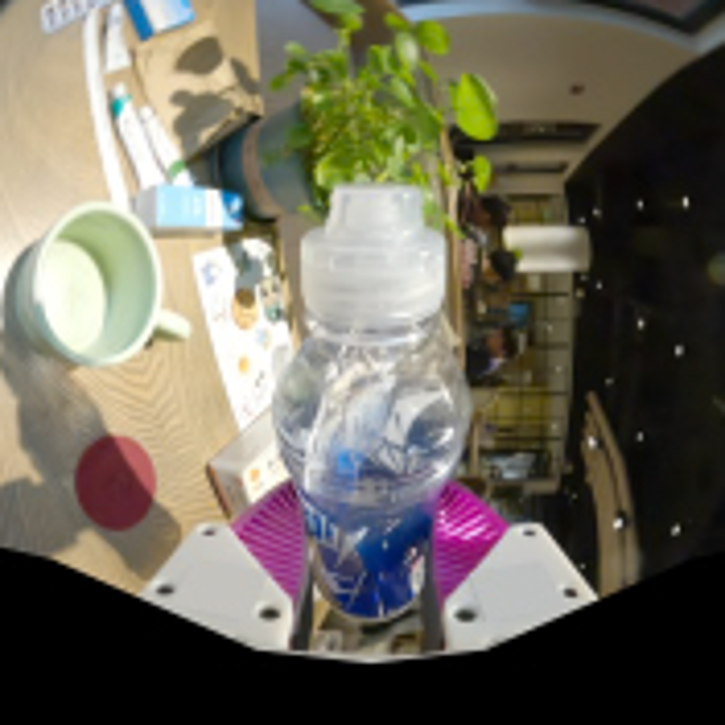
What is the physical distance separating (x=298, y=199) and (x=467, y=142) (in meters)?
4.29

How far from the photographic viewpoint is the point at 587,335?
5.17 m

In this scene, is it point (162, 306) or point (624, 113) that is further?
point (624, 113)

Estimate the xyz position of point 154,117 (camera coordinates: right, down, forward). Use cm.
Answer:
(-20.3, -22.8, 23.7)

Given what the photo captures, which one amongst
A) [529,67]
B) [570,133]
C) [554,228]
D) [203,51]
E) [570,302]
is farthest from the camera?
[570,302]

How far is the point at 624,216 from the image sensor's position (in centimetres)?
327.8

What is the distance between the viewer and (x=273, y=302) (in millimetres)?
473

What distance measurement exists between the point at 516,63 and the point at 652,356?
329.6 centimetres

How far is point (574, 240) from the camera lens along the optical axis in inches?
168.53

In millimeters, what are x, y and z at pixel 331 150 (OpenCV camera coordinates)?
(-29, -187, 279)

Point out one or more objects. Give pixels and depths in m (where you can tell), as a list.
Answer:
- wide white cap (368, 257)
- clear plastic bottle (368, 413)
- pale wooden counter (166, 405): 0.310 m
- green leafy plant (376, 76): 0.235 m
- light green bowl (88, 286): 0.214 m

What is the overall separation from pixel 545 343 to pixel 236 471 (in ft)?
21.53

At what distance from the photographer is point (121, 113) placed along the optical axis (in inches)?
7.81

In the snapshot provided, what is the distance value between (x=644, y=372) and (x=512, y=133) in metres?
3.22

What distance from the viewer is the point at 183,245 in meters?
0.32

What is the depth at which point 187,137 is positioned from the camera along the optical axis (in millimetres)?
281

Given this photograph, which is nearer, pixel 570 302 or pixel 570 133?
pixel 570 133

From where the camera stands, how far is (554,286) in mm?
5533
